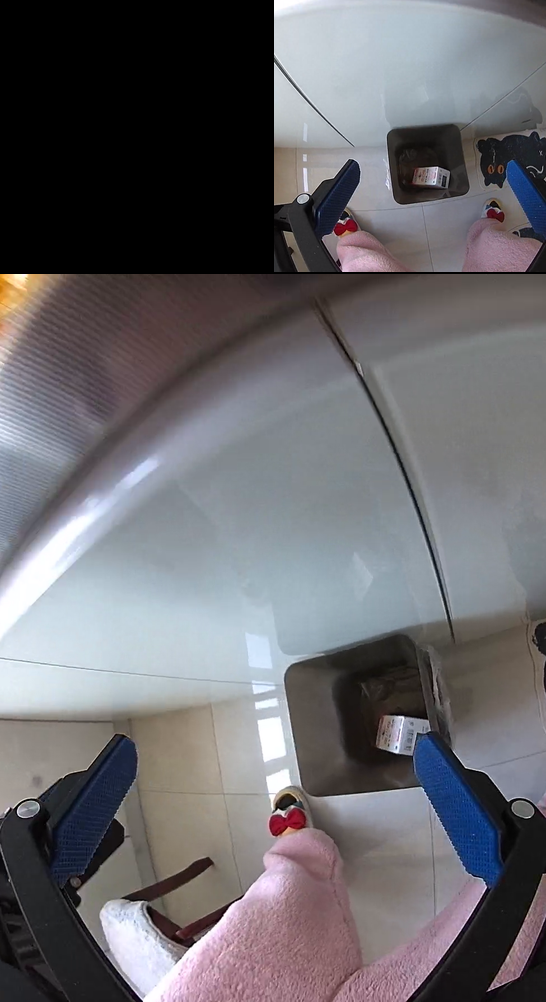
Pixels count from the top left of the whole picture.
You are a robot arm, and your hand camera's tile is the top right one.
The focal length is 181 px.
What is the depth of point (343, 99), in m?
0.277
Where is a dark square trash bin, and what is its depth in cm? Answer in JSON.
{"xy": [459, 155], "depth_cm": 48.2}
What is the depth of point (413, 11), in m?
0.139
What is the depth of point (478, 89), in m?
0.313
